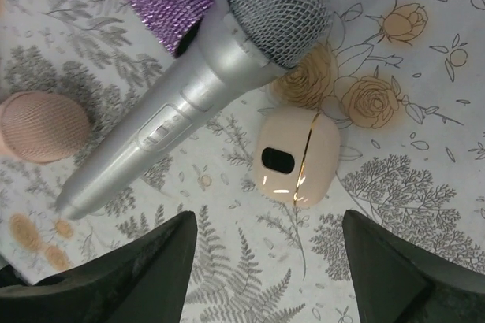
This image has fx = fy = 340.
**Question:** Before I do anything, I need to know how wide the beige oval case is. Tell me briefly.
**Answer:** Just about 4.4 centimetres.

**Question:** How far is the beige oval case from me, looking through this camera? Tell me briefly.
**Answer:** It's about 17.4 centimetres away.

